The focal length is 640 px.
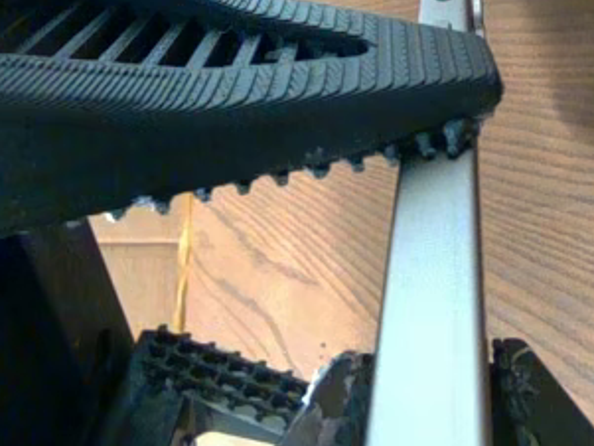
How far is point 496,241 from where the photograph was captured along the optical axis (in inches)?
8.80

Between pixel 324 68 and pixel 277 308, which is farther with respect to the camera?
pixel 277 308

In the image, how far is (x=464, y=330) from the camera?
0.075 m

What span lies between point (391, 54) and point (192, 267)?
719 millimetres

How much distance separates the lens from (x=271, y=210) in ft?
1.592

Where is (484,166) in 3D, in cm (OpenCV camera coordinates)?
(7.0, -2.1, 23.0)

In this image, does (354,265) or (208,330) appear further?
(208,330)

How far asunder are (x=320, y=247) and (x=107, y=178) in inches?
13.22

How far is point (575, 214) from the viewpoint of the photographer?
0.185 meters

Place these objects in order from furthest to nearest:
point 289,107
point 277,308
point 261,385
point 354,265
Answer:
point 277,308, point 354,265, point 261,385, point 289,107

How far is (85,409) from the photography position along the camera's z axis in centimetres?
13.7

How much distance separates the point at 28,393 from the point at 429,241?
0.260ft

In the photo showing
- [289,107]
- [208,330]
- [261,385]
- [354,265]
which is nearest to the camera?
[289,107]

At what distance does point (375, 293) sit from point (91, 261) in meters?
0.198

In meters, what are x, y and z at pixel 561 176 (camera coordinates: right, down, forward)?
(0.083, -0.014, 0.191)

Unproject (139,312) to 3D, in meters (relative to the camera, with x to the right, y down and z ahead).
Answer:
(-0.174, 0.100, 0.780)

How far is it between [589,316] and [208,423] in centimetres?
11.1

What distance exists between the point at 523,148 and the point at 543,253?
0.120 feet

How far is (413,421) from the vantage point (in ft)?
0.225

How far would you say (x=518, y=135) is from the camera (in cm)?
21.2

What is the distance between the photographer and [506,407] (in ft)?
0.233

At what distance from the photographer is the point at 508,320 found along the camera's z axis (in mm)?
217

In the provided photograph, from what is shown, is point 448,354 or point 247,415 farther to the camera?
point 247,415
